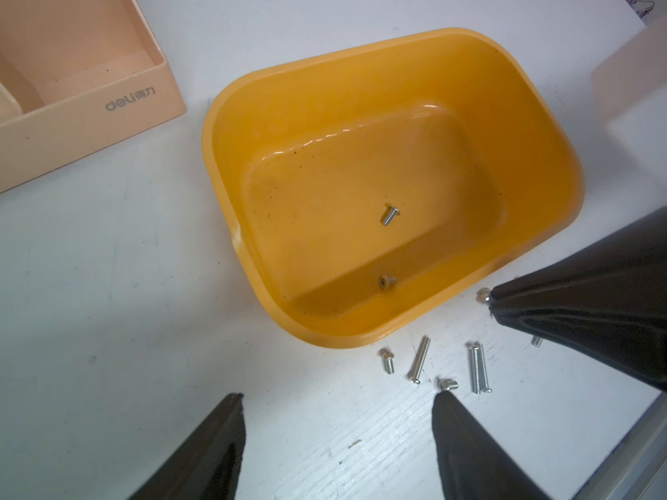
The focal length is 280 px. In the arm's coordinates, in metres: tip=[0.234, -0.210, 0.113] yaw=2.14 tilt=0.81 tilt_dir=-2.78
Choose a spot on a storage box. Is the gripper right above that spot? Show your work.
Storage box: pixel (61, 82)
Spot straight below the gripper: (310, 374)
Error right in the image ≈ -0.188 m
Error up in the image ≈ 0.188 m
Image right, in the arm's axes = (cos(yaw), sin(yaw)) = (cos(2.14), sin(2.14)) = (-0.539, 0.842)
Image up, in the arm's axes = (-sin(yaw), cos(yaw)) = (-0.842, -0.539)
Move = error right · image right + error up · image up = -0.188 · (-0.539, 0.842) + 0.188 · (-0.842, -0.539) = (-0.057, -0.260) m
New position = tip + move = (0.234, -0.210) + (-0.057, -0.260) = (0.177, -0.470) m
Length of the move = √((-0.057)² + (-0.260)²) = 0.266 m
Lined up (within 0.02 m)? 0.266 ≥ 0.02, so no
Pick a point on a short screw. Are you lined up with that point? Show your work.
Short screw: pixel (386, 355)
Spot straight below the gripper: (310, 374)
Error right in the image ≈ 0.053 m
Error up in the image ≈ 0.011 m
Image right, in the arm's axes = (cos(yaw), sin(yaw)) = (cos(2.14), sin(2.14)) = (-0.539, 0.842)
Image up, in the arm's axes = (-sin(yaw), cos(yaw)) = (-0.842, -0.539)
Move = error right · image right + error up · image up = 0.053 · (-0.539, 0.842) + 0.011 · (-0.842, -0.539) = (-0.038, 0.039) m
New position = tip + move = (0.234, -0.210) + (-0.038, 0.039) = (0.196, -0.171) m
Length of the move = √((-0.038)² + 0.039²) = 0.054 m
Lined up (within 0.02 m)? 0.054 ≥ 0.02, so no
